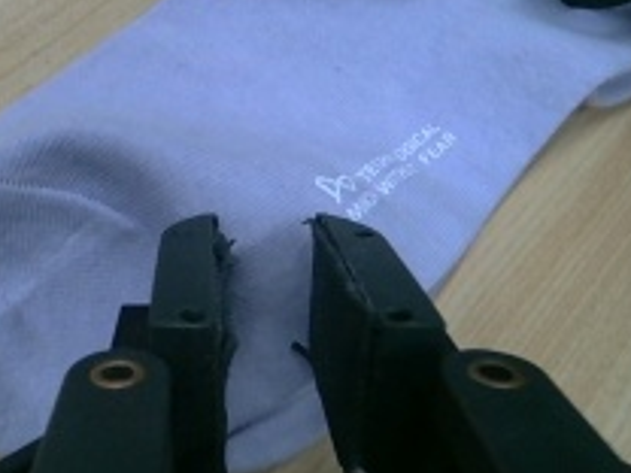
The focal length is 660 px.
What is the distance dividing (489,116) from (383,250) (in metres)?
0.06

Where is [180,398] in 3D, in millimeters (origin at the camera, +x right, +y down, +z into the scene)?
(-15, 18, 73)

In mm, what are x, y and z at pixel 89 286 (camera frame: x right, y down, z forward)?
(-33, 7, 93)

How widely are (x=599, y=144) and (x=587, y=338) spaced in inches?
1.92

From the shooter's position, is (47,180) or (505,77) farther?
(505,77)

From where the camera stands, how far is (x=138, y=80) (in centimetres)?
11.8

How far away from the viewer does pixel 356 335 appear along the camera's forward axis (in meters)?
0.08

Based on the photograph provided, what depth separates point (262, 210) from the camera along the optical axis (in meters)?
0.10

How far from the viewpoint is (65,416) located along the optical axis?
0.06m

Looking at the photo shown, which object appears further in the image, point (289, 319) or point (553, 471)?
point (289, 319)

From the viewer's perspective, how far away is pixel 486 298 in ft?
0.45

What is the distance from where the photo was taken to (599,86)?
16.2 cm

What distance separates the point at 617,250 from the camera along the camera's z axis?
150 millimetres

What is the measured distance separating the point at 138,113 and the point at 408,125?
53mm

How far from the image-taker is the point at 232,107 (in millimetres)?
120

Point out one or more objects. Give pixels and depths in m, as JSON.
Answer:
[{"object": "sock", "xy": [238, 98], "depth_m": 0.123}]

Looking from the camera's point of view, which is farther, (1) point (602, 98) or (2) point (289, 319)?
(1) point (602, 98)

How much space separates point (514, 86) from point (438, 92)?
18mm
